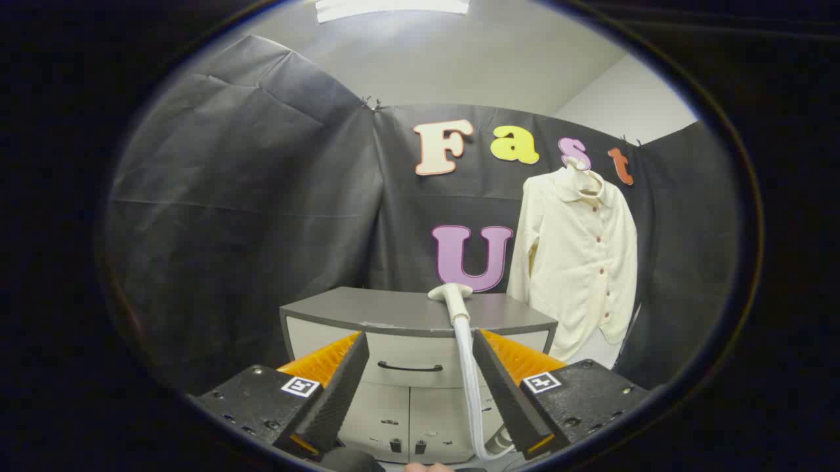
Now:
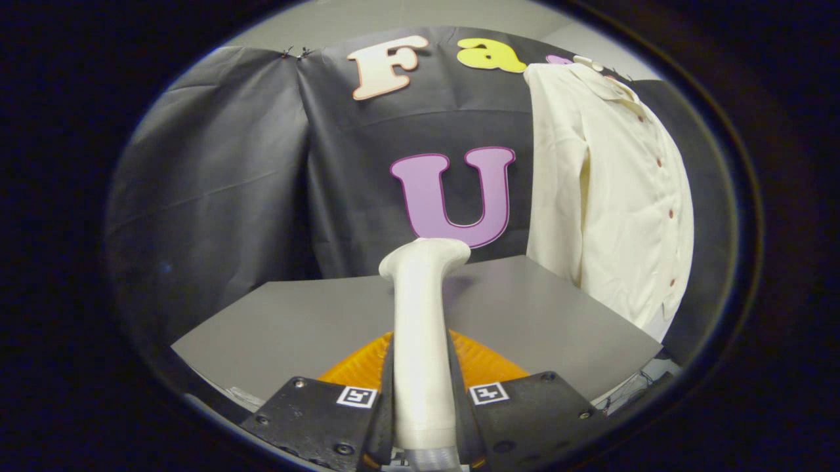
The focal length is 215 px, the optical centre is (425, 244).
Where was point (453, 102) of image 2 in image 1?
[480, 190]
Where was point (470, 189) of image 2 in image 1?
[480, 253]
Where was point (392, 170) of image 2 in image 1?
[433, 233]
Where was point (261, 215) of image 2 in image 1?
[347, 243]
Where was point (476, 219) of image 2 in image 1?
[481, 273]
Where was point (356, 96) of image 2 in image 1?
[417, 170]
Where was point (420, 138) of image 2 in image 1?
[455, 214]
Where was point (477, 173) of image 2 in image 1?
[487, 243]
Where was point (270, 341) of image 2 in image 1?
[371, 308]
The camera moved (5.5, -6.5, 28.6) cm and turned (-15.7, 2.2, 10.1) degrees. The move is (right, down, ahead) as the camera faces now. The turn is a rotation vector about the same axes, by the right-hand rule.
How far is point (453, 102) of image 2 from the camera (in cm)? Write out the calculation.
Same point in image 1: (480, 190)
Lens distortion: too large to triangulate
Estimated depth ≈ 45.8 cm
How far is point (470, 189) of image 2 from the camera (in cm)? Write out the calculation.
Same point in image 1: (480, 253)
Lens distortion: too large to triangulate
Estimated depth ≈ 53.6 cm
